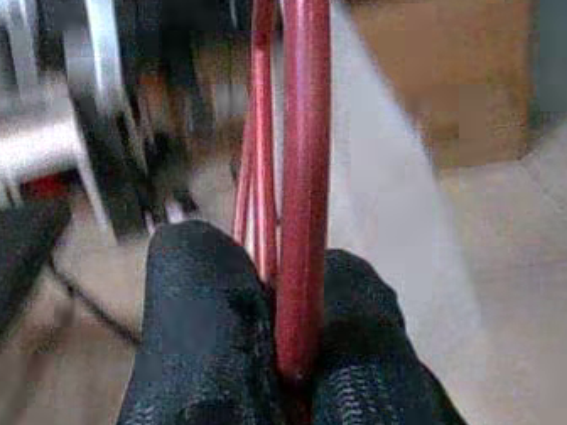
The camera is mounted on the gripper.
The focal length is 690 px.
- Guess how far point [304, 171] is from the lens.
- About 6.1 centimeters
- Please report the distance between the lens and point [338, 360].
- About 6.6 centimeters
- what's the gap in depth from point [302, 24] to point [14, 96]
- About 21.5 centimeters
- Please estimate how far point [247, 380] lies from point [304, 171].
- About 1.9 centimeters
